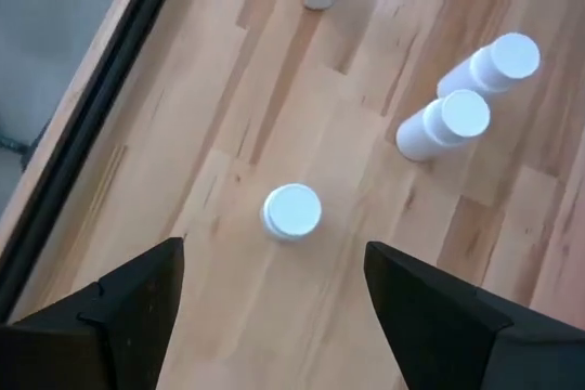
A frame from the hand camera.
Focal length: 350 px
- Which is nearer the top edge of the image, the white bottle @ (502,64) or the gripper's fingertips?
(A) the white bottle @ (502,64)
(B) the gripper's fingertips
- A
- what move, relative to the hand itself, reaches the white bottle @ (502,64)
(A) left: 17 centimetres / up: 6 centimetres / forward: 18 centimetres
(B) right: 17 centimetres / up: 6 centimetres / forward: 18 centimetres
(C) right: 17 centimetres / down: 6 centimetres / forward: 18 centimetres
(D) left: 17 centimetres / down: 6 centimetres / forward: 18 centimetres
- B
